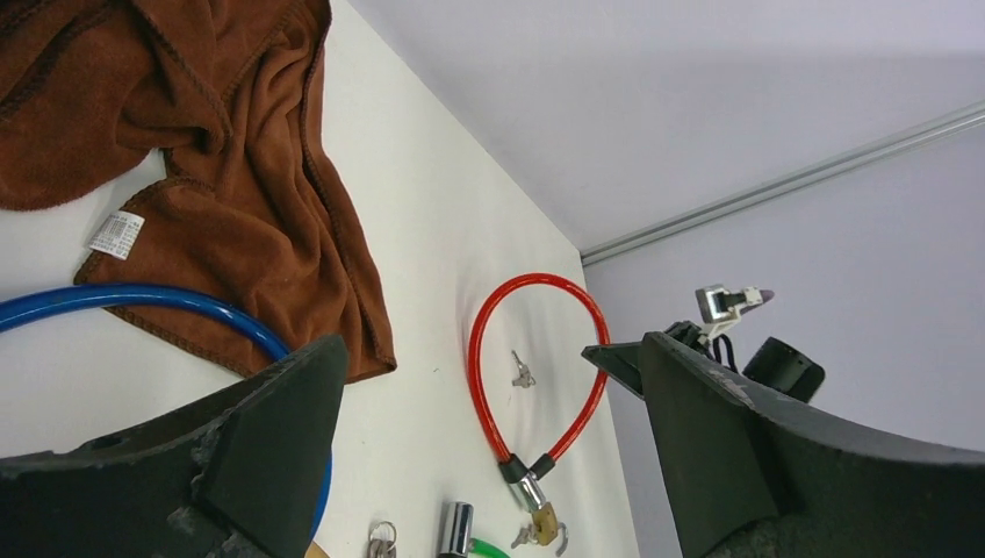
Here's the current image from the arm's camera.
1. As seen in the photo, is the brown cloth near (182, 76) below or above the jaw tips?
Above.
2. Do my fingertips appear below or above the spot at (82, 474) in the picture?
Above.
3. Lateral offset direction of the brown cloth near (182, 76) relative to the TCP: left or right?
Left.
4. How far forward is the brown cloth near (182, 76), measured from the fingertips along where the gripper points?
7.0 inches.
